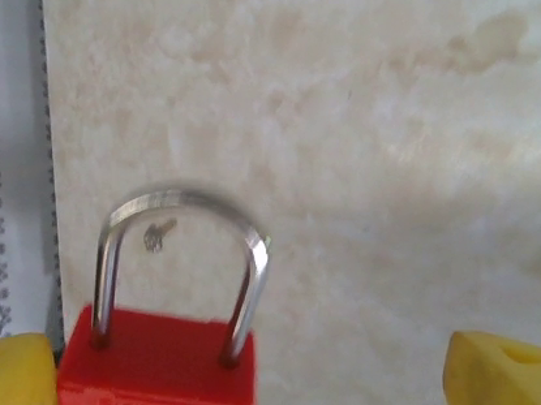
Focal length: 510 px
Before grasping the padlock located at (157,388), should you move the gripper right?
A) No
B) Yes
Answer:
A) No
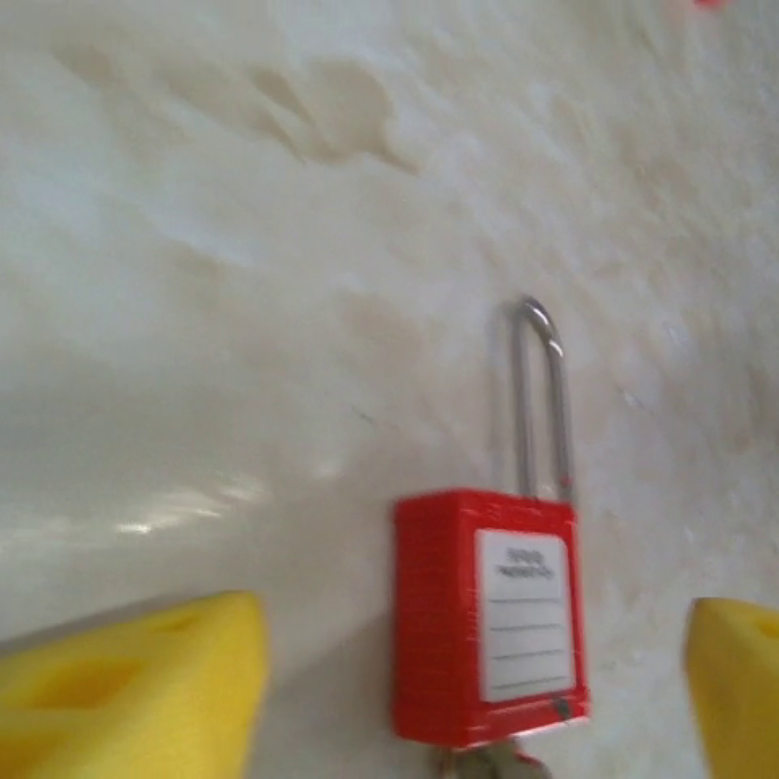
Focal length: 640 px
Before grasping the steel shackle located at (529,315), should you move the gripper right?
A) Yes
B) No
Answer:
A) Yes
